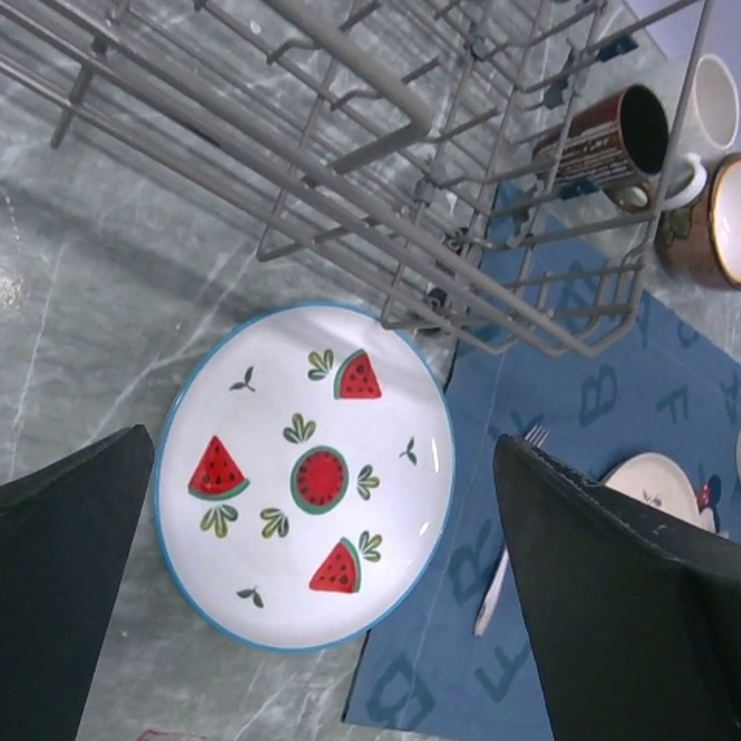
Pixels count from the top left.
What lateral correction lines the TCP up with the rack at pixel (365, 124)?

Right: 1.6 cm.

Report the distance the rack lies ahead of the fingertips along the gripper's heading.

29.7 cm.

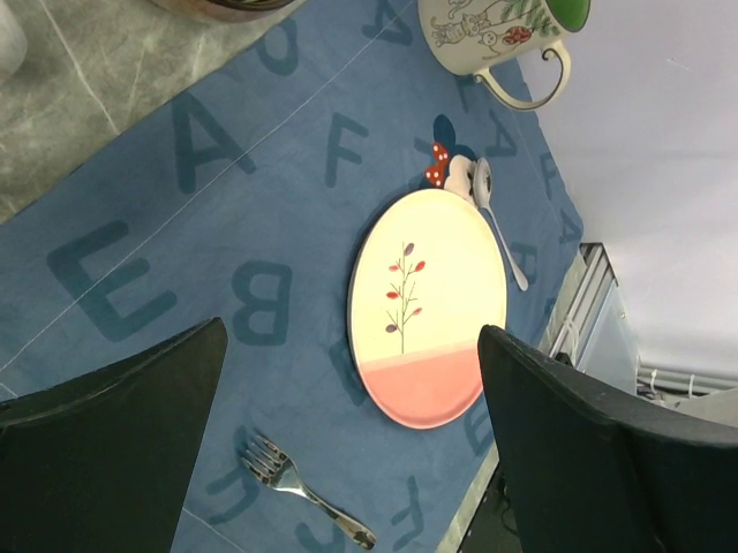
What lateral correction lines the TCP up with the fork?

Left: 6.2 cm.

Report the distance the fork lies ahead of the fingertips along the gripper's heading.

1.5 cm.

